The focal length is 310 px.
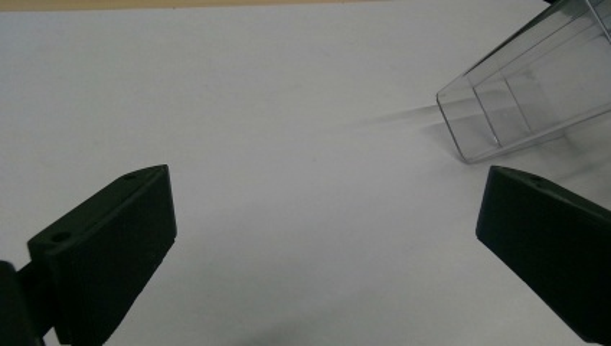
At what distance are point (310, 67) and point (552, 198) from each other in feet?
0.785

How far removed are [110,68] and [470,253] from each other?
0.935 feet

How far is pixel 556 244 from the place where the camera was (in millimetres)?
71

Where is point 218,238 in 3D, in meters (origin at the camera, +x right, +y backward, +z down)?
(-0.046, -0.163, 0.034)

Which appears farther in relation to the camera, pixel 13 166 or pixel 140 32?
pixel 140 32

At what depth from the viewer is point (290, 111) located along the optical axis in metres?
0.238

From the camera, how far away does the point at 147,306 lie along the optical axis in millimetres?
137

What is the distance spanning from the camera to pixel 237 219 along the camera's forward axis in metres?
0.172

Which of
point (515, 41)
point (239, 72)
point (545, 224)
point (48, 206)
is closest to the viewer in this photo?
point (545, 224)

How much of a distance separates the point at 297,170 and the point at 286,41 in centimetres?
16.6

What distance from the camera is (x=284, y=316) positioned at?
14.3 centimetres

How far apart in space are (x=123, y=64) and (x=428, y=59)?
11.26 inches

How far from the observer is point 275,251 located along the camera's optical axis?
0.163 meters

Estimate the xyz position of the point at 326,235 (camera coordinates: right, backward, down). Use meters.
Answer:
(0.011, -0.174, 0.035)

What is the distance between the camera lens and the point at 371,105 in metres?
0.258

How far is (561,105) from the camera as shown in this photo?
8.47 inches
